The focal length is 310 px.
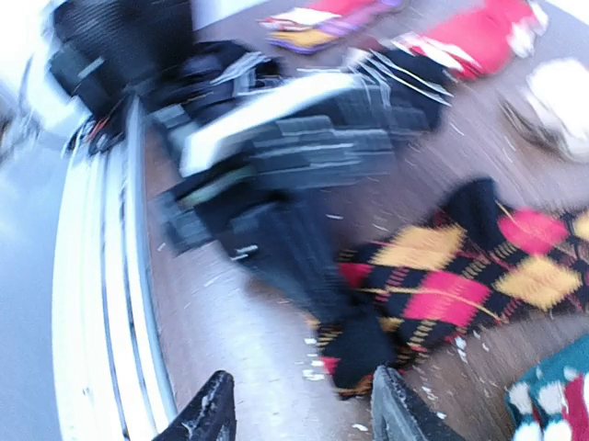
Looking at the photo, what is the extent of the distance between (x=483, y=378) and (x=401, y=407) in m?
0.119

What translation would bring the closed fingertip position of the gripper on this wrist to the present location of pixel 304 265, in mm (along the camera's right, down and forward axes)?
(1, -32, 58)

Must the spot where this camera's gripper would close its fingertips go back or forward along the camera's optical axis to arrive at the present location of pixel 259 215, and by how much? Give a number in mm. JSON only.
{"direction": "forward", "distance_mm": 43}

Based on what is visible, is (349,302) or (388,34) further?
(388,34)

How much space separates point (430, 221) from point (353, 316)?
0.084 metres

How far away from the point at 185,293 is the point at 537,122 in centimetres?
30.8

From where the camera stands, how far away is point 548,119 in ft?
0.672

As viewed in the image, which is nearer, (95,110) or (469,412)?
(469,412)

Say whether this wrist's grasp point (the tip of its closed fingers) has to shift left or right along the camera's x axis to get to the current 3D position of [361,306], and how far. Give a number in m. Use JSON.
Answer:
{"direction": "right", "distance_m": 0.034}

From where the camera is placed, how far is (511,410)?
0.120 m

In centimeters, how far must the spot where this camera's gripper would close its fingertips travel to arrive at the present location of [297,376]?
9.0

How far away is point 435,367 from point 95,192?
0.385m

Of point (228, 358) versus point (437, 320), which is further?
point (228, 358)

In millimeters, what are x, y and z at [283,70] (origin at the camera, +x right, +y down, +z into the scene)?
(-18, -178, 347)

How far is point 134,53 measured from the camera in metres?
0.117

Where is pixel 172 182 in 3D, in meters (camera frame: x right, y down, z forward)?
(-0.125, -0.036, 0.291)

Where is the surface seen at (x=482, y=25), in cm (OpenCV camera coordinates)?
(21.8, -22.9, 27.7)

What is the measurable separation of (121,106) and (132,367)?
1.216 feet

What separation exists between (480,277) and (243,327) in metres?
0.154

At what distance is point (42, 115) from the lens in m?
0.495

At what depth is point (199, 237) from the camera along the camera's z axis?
127 mm

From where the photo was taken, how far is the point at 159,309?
0.724 feet

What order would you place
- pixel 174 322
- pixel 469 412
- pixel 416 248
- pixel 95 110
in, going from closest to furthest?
pixel 469 412
pixel 416 248
pixel 174 322
pixel 95 110

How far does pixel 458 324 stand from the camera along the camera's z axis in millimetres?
151

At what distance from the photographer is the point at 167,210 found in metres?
0.127

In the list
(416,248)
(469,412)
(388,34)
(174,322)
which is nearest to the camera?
(469,412)

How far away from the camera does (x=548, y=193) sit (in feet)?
0.605
